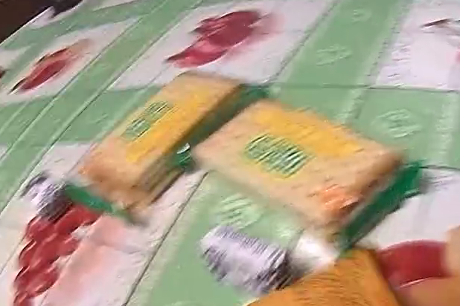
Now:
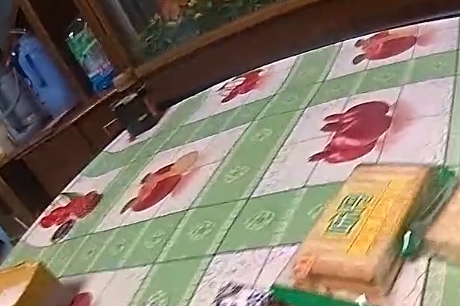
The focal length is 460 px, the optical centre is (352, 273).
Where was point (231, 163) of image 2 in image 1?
[107, 54]
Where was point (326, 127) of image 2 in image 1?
[196, 30]
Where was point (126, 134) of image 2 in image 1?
[49, 12]
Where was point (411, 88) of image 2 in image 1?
[292, 2]
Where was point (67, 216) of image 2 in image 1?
out of view
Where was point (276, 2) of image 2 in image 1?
out of view
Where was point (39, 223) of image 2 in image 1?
out of view
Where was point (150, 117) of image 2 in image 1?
out of view
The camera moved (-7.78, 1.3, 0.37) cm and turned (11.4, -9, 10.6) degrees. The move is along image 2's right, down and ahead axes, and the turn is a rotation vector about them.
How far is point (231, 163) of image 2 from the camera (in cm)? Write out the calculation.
Same point in image 1: (107, 54)
Lens distortion: too large to triangulate
Depth by eye ≈ 37.7 cm
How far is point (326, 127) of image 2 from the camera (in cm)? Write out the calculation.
Same point in image 1: (196, 30)
Lens distortion: too large to triangulate
Depth by eye ≈ 35.6 cm
